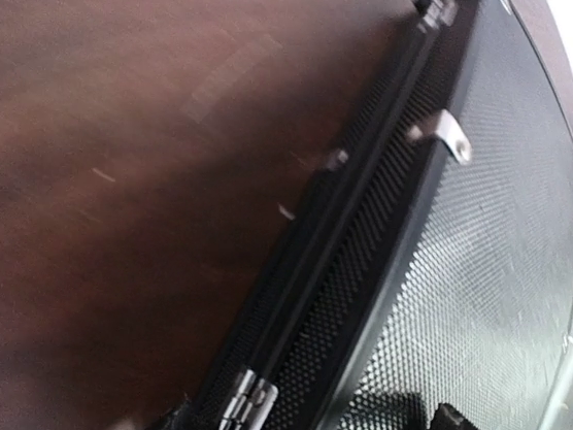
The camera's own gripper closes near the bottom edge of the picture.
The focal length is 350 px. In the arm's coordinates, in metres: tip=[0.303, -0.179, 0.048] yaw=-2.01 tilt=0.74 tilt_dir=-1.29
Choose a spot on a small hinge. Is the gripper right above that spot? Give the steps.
Small hinge: pixel (251, 397)
Going straight down, the gripper lands at: (313, 425)
Error right in the image ≈ -0.020 m
Error up in the image ≈ 0.014 m
Image right, in the arm's axes = (cos(yaw), sin(yaw)) = (cos(-2.01), sin(-2.01)) = (-0.425, -0.905)
Image up, in the arm's axes = (-sin(yaw), cos(yaw)) = (0.905, -0.425)
Move = error right × image right + error up × image up = -0.020 × (-0.425, -0.905) + 0.014 × (0.905, -0.425) = (0.021, 0.012) m
Goal = tip + move = (0.303, -0.179) + (0.021, 0.012) = (0.324, -0.167) m
Distance to move = √(0.021² + 0.012²) = 0.024 m
Lined up (within 0.02 m)? 0.024 ≥ 0.02, so no
